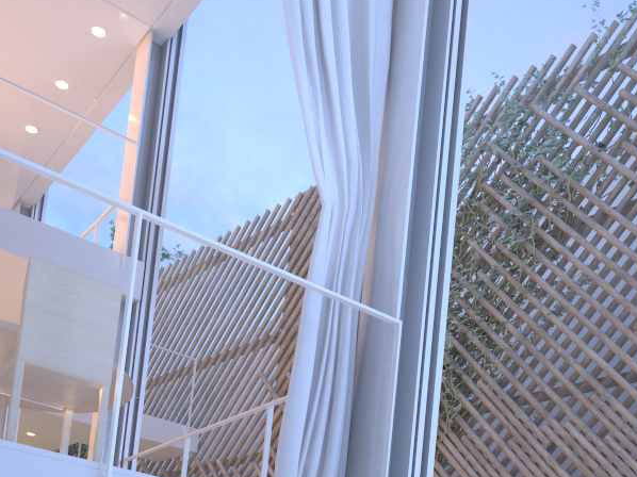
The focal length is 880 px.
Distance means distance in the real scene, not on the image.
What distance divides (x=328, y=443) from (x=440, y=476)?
2.45m

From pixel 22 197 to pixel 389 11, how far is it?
3712mm

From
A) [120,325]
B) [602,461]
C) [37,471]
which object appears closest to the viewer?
[37,471]

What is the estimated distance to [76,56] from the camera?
4654mm

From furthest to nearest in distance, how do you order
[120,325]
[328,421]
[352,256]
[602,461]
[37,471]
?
[120,325] > [602,461] > [352,256] > [328,421] > [37,471]

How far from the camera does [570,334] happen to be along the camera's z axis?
4.03m

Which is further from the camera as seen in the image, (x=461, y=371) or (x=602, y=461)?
(x=461, y=371)

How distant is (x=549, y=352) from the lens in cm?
589

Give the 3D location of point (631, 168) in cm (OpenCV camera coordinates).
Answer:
(137, -28, 427)

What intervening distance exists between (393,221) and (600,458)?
1.85 m

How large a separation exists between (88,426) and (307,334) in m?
4.00

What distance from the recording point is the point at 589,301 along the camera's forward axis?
4038 millimetres

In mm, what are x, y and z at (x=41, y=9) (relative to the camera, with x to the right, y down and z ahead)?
(-1160, -873, 4420)

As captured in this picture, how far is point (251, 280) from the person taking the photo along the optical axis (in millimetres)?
6337

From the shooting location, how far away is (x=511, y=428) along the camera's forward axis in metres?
4.05

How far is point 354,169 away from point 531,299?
2.13 meters

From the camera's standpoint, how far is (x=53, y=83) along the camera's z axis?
484 centimetres

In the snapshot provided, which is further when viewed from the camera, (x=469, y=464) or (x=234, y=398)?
(x=234, y=398)

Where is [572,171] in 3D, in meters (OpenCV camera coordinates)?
(1.14, -0.27, 4.38)

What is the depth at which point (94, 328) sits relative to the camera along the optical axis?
1.89 meters

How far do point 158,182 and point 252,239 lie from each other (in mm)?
2342

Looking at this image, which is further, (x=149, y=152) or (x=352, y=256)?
(x=149, y=152)

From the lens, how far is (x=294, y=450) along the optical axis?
2.00 m
